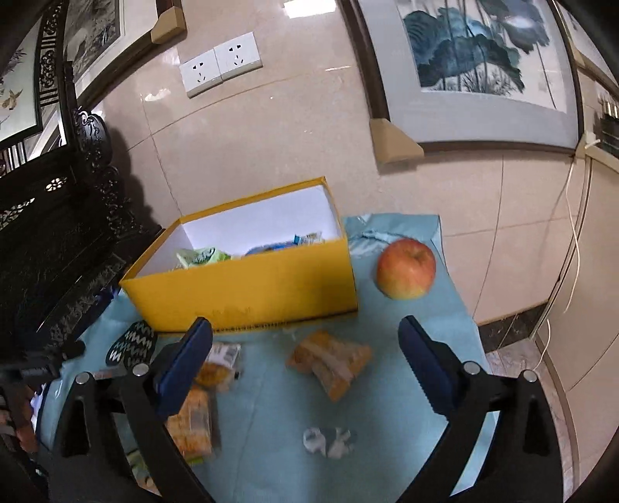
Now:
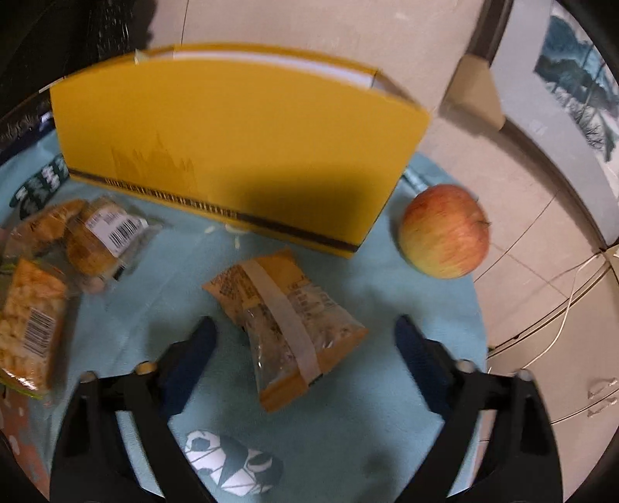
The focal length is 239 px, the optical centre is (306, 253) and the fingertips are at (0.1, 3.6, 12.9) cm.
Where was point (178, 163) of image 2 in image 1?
[243, 309]
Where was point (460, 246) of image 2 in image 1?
[410, 278]
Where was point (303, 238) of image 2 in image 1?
[326, 318]
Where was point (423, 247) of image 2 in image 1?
[392, 289]
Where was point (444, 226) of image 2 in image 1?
[394, 273]
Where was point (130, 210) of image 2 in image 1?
[224, 343]
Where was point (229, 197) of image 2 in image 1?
[277, 315]
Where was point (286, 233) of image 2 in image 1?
[317, 319]
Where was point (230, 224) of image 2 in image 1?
[285, 328]
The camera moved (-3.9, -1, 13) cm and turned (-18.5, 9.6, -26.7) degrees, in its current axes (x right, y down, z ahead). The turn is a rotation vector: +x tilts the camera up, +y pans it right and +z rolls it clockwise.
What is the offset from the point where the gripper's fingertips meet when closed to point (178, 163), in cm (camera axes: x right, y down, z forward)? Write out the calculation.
In image 1: (243, 309)
Lens distortion: too large to triangulate
Depth by eye ≈ 13.6 cm
Right of the camera ≈ -8.6 cm
Down from the camera ≈ -6.1 cm
Offset = (right, down, depth) − fingertips = (-8.6, -6.1, 13.6) − (0.1, 3.6, 12.9) = (-8.7, -9.7, 0.7) cm
Between the fingers? no
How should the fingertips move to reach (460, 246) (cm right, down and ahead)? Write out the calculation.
In image 1: (410, 278)
Lens distortion: too large to triangulate
Depth by eye ≈ 14.4 cm
Right of the camera ≈ 11.0 cm
Down from the camera ≈ -0.5 cm
Offset = (right, down, depth) − fingertips = (11.0, -0.5, 14.4) − (0.1, 3.6, 12.9) = (10.9, -4.1, 1.5) cm
Between the fingers? no
